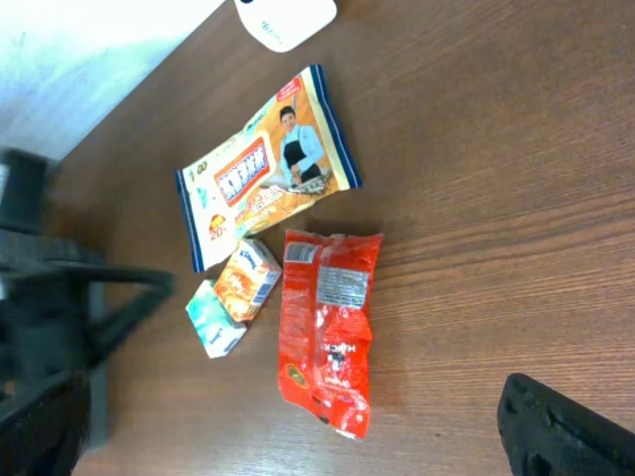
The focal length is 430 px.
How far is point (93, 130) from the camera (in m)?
0.825
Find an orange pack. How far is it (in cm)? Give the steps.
Location: (330, 263)
Edges: (321, 419), (334, 236)
Size in the image = √((334 − 321)² + (419 − 236)²) = 183 px
Real size ≈ 16.2 cm
Depth = focal length × real size / size in the image = 430 × 16.2 / 183 = 38.1 cm
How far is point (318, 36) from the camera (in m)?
0.453
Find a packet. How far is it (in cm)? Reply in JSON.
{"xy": [283, 164], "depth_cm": 41.8}
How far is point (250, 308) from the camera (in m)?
0.453
